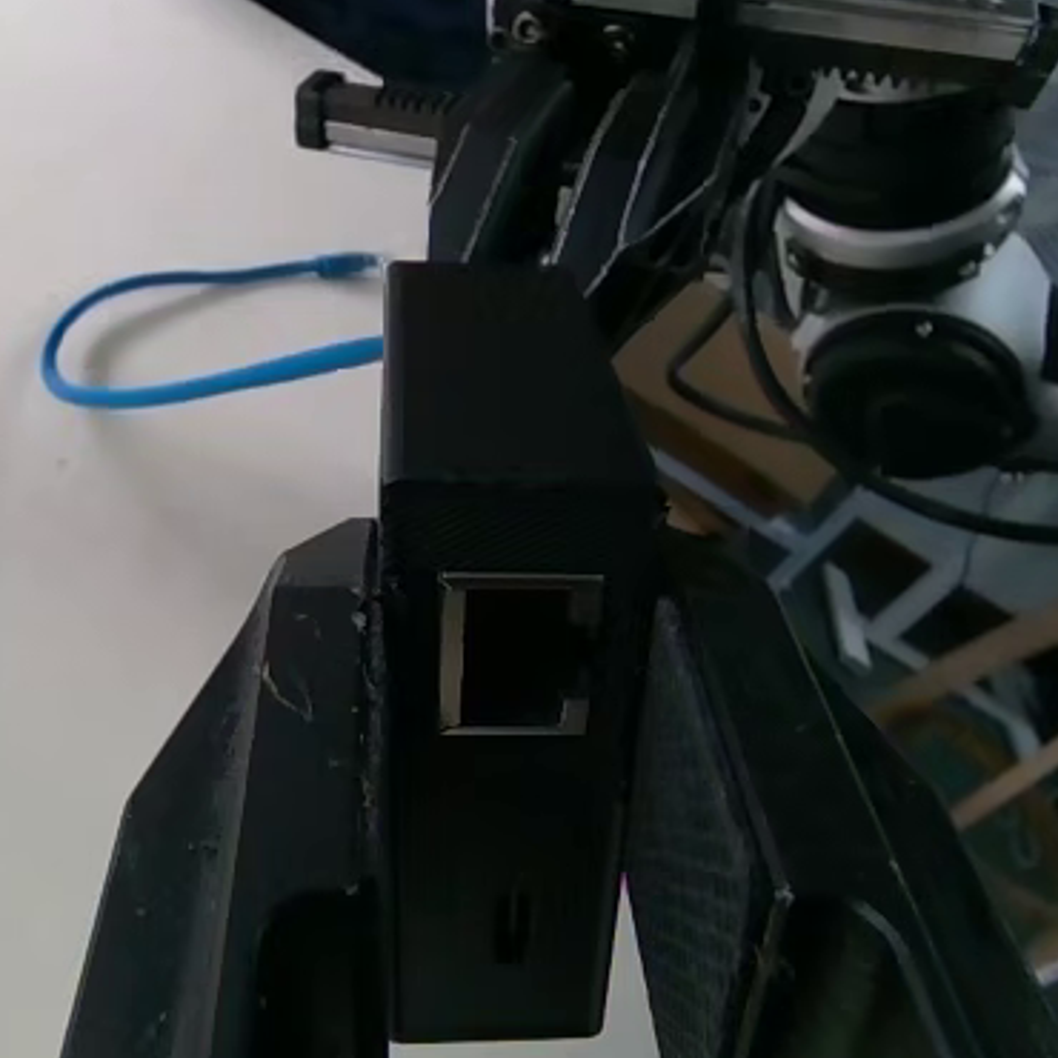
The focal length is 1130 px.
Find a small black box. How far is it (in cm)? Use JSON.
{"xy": [504, 636], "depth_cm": 8.1}
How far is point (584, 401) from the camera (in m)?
0.090
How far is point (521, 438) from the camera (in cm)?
8.4
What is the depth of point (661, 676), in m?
0.076
